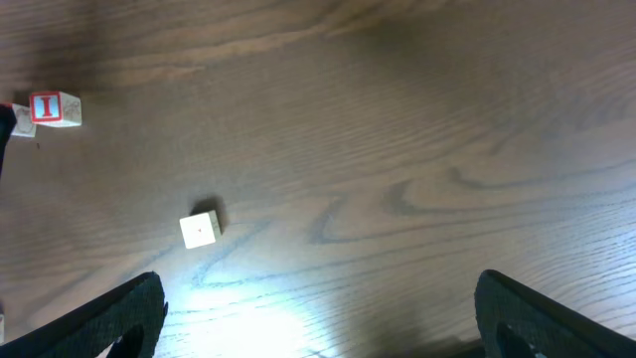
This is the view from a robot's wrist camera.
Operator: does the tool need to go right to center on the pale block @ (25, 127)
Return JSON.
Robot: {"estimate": false}
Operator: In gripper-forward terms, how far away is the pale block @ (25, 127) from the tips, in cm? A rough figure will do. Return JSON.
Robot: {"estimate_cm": 25}
